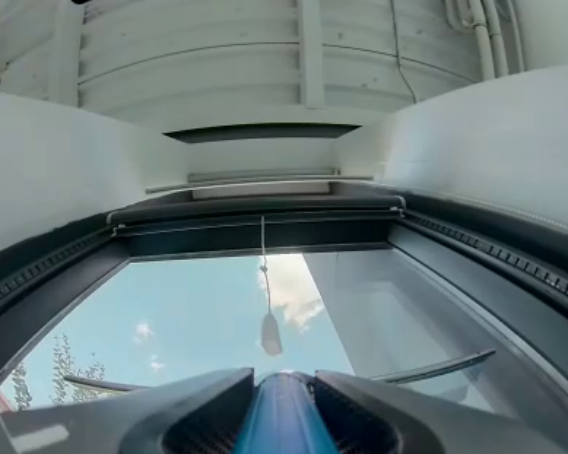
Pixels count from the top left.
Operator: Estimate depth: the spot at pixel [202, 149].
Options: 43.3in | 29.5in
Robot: 43.3in
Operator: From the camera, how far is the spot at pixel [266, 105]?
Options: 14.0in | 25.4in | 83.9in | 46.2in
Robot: 46.2in
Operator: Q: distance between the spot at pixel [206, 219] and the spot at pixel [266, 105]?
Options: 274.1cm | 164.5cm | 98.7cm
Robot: 98.7cm
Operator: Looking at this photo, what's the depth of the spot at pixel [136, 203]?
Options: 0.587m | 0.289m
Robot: 0.587m
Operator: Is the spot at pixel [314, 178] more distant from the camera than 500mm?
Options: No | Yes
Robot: Yes
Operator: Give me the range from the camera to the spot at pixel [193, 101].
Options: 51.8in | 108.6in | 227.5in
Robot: 51.8in
